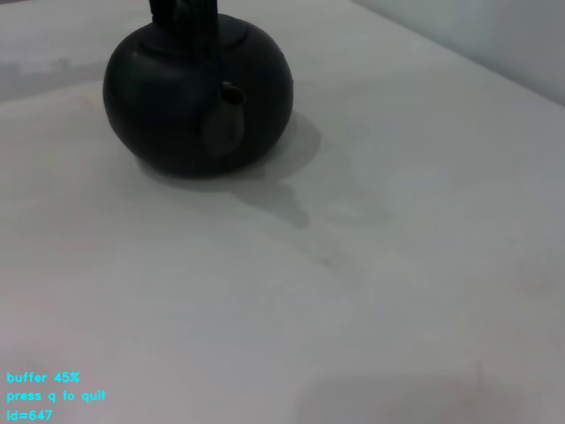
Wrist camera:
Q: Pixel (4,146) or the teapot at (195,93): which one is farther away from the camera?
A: Pixel (4,146).
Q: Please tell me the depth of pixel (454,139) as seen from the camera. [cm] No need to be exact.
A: 40 centimeters.
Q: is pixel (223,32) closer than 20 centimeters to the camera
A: No.
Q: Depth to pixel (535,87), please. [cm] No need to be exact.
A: 46 centimeters.
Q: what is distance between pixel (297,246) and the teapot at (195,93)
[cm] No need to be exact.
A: 11 centimeters.
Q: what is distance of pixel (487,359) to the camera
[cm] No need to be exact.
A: 25 centimeters.
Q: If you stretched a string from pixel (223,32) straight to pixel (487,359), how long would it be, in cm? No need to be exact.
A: 24 centimeters.
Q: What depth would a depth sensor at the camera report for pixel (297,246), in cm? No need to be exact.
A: 32 centimeters.
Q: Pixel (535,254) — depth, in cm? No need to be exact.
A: 30 centimeters.
